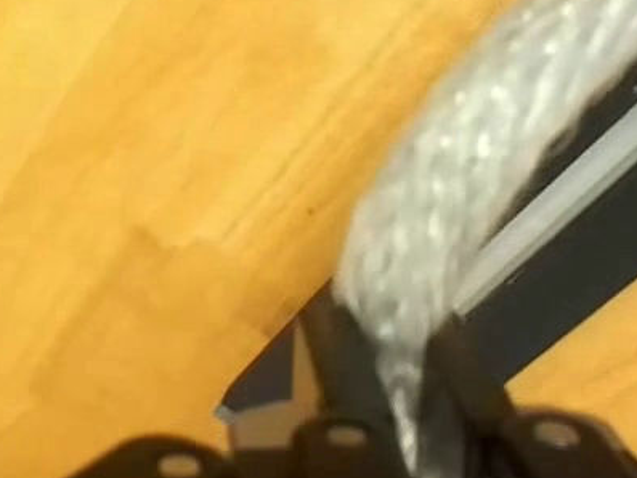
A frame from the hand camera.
Give me the depth of the spot at x=456, y=119. Measure in cm. 15.5 centimeters
Distance of the spot at x=255, y=114 from the lens in cm? 44.7 centimeters
So how far away from us is the spot at x=114, y=130 in this picture in cm? 47.2 centimeters
Depth check: is the spot at x=384, y=234 in front of the spot at x=259, y=141 from the camera's point of view? yes
Distance of the spot at x=251, y=7 from camera < 100 centimeters? yes
For the log: distance between the spot at x=255, y=114 and the spot at x=20, y=145 in cm? 11.2 centimeters
The spot at x=20, y=145 — depth in cm? 49.1 centimeters
